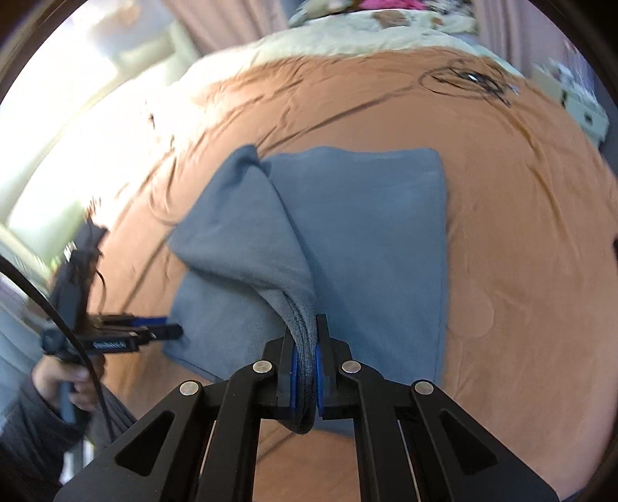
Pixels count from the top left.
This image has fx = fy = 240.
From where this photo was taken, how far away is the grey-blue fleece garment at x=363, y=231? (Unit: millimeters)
Looking through the camera, the grey-blue fleece garment at x=363, y=231 is about 265 mm away.

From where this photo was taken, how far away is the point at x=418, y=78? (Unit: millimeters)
Looking through the camera, the point at x=418, y=78 is about 448 mm away.

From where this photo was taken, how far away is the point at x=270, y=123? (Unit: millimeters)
Looking through the camera, the point at x=270, y=123 is about 502 mm away.

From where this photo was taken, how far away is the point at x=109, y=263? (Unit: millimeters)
Looking through the camera, the point at x=109, y=263 is about 459 mm away.

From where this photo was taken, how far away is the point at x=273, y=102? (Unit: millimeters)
Looking through the camera, the point at x=273, y=102 is about 569 mm away.

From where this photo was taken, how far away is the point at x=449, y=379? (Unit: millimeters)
Looking through the camera, the point at x=449, y=379 is about 177 mm away.

